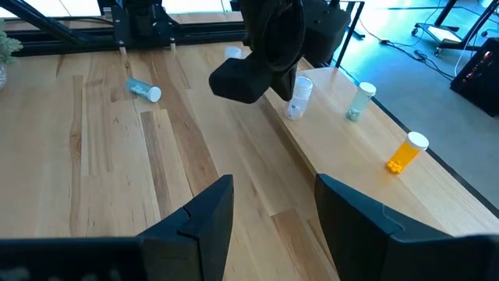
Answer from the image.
Q: What distance along the pointing axis separates the jaws from the orange bottle at (406, 153)?
A: 0.207 m.
Q: How much space is there between your fingertips and the teal bottle at (359, 101)?
A: 0.344 m.
Q: Please say whether the orange bottle at (406, 153) lies to the right of the robot's hand. (yes/no)
A: Yes.
